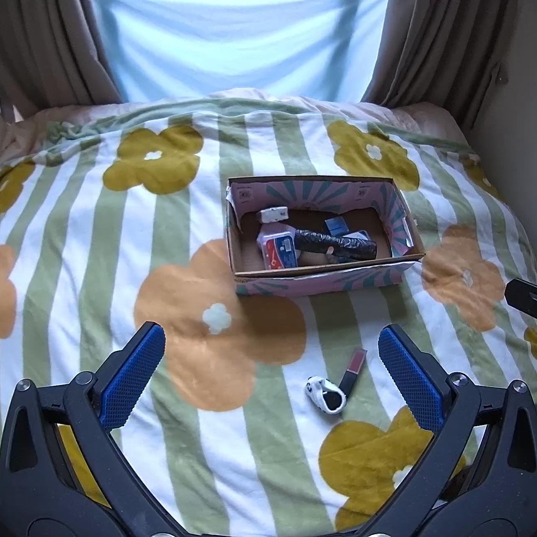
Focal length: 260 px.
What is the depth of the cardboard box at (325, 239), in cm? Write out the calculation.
Physical size ≈ 20.3 cm
Edges: (323, 176), (327, 291)
Size in the image = √((327 − 323)² + (291 − 176)²) = 115 px
Distance from the camera = focal length × physical size / size in the image = 260 × 20.3 / 115 = 45.9 cm
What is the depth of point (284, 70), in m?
0.847
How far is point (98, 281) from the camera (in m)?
0.377
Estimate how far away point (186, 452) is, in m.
0.258
